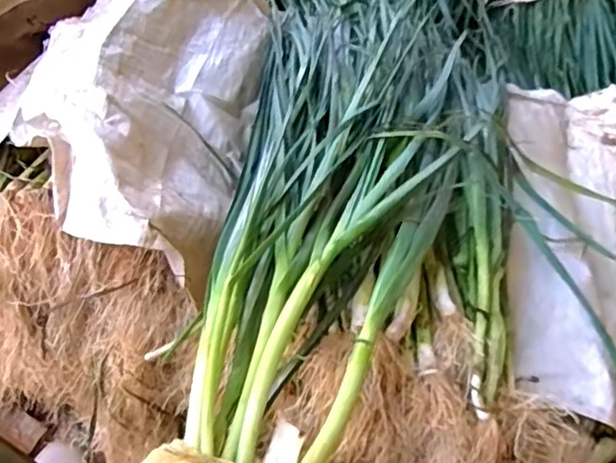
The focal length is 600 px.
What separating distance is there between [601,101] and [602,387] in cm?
49.3

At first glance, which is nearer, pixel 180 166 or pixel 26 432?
pixel 180 166

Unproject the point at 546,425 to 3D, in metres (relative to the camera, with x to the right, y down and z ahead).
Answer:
(0.198, 0.166, 0.565)

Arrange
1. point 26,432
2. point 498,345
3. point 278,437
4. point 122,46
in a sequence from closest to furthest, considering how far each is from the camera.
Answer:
1. point 278,437
2. point 498,345
3. point 122,46
4. point 26,432

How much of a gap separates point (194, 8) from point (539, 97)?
534 mm

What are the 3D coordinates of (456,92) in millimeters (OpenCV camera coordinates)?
(187, -182, 819)

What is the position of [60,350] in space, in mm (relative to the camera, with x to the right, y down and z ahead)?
(-263, 127, 604)

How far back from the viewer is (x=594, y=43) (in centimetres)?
117.1

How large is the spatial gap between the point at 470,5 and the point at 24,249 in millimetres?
958

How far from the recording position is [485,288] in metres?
0.585

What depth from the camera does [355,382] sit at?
0.435 m

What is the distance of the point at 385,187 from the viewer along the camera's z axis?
0.593 meters

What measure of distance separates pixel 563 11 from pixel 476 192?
70.4cm

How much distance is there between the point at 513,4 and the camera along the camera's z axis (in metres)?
1.197

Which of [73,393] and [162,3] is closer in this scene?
[73,393]

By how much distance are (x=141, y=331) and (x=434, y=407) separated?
0.912 ft

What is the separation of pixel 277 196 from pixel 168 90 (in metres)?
0.209

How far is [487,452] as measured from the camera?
52.7cm

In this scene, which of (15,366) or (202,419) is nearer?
(202,419)

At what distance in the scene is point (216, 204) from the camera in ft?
2.025

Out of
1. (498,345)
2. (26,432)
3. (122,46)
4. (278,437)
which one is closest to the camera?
(278,437)

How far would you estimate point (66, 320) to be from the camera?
590 millimetres

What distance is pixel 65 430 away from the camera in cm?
73.3
